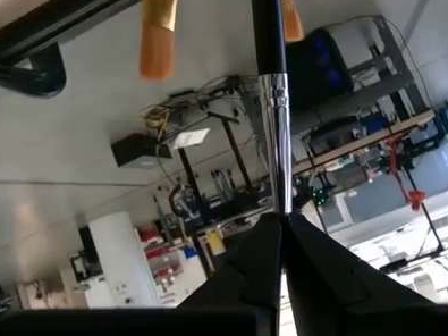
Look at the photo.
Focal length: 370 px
**how far apart the point at (418, 12) and the thin dark-handled brush @ (268, 95)**
about 3.11 m

**how far apart the point at (282, 187) and the point at (383, 7)**
about 2.75 m

**how far apart the point at (100, 182) and the point at (87, 20)**
about 4.07 m

**how far apart the point at (107, 154) and the point at (124, 203)**
about 2.08 m

**What's nearer the camera in this picture, the point at (100, 182) or the thin dark-handled brush @ (268, 95)?**
the thin dark-handled brush @ (268, 95)

